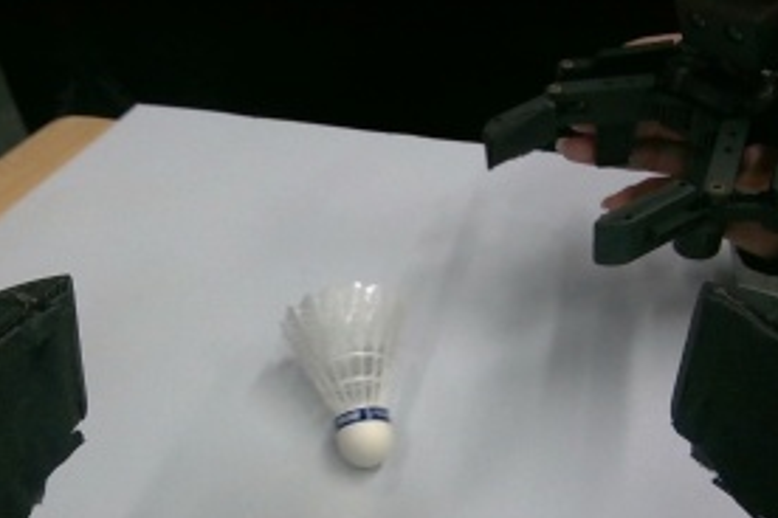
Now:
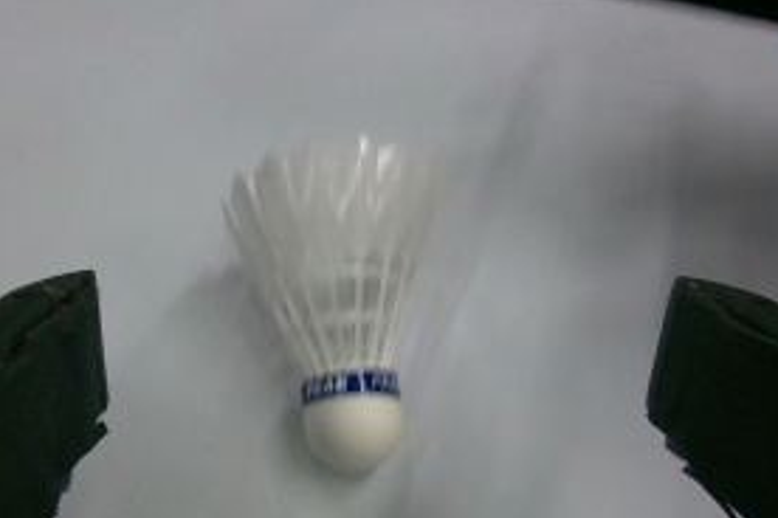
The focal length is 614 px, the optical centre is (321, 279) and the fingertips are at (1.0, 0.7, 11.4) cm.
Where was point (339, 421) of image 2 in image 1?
[356, 436]
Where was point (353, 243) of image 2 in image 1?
[356, 339]
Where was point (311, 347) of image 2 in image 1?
[338, 400]
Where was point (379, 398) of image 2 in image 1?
[378, 422]
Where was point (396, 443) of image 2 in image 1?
[391, 449]
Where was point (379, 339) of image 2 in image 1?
[375, 390]
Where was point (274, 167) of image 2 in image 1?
[310, 301]
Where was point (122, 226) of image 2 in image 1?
[214, 340]
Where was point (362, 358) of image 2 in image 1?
[367, 402]
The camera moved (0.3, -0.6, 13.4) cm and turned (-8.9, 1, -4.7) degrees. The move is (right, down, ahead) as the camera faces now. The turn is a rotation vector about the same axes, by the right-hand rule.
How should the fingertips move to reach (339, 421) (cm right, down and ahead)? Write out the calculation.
Match in image 1: (356, 436)
Lens distortion: small
Corrected for the turn = (356, 436) rotated by (8.9, -1, 4.7) degrees = (336, 339)
Shift in y = 339 - 421 = -82 px
Pixels from centre = 339 - 279 = 60 px
Depth = (focal length * move down - pixels from centre * move ahead) / shift = (614 * (-0.6) - 60 * 13.4) / (-82) = (-368.4 - 804) / (-82) = -1172.4 / (-82) = 14.3 cm
Right of the camera = (x - centre x) * depth / focal length = (339 - 321) * 14.3 / 614 = 0.4 cm
Down from the camera = (y - centre y) * depth / focal length = (421 - 279) * 14.3 / 614 = 3.3 cm
From the fingertips = (right, down, depth) - fingertips = (0.4, 3.3, 14.3) - (1.0, 0.7, 11.4) = (-0.6, 2.6, 2.9) cm
Would the fingertips close on that exact spot? no
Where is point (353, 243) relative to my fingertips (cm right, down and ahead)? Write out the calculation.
Match in image 1: (356, 339)
Lens distortion: small
Corrected for the turn = (356, 339) rotated by (8.9, -1, 4.7) degrees = (344, 246)
Shift in x = 344 - 353 = -9 px, too small to triangulate
Depth ~ 16.0 cm
Right of the camera = (x - centre x) * depth / focal length = (353 - 321) * 16.0 / 614 = 0.8 cm
Down from the camera = (y - centre y) * depth / focal length = (243 - 279) * 16.0 / 614 = -0.9 cm
From the fingertips = (right, down, depth) - fingertips = (0.8, -0.9, 16.0) - (1.0, 0.7, 11.4) = (-0.2, -1.6, 4.6) cm
Would the fingertips close on that exact spot? no
